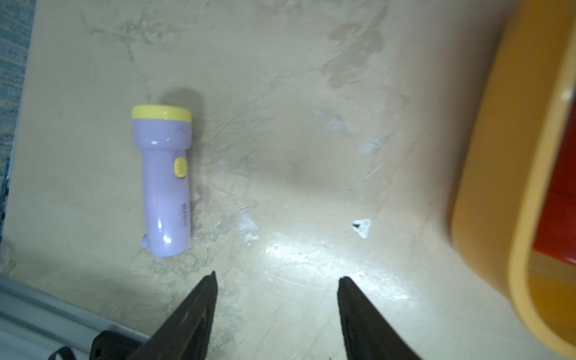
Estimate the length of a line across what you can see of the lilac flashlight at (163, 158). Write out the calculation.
Real size ≈ 11.6 cm
Edges: (161, 105), (169, 256)
Size in the image = √((169 − 161)² + (256 − 105)²) = 151 px
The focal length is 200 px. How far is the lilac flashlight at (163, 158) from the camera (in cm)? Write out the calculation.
Depth = focal length × real size ÷ size in the image = 200 × 11.6 ÷ 151 = 15.4 cm
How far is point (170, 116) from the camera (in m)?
0.16
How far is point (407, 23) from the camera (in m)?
0.17
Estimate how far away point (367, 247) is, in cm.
18.8
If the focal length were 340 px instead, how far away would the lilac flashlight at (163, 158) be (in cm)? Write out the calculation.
Depth = focal length × real size ÷ size in the image = 340 × 11.6 ÷ 151 = 26.1 cm
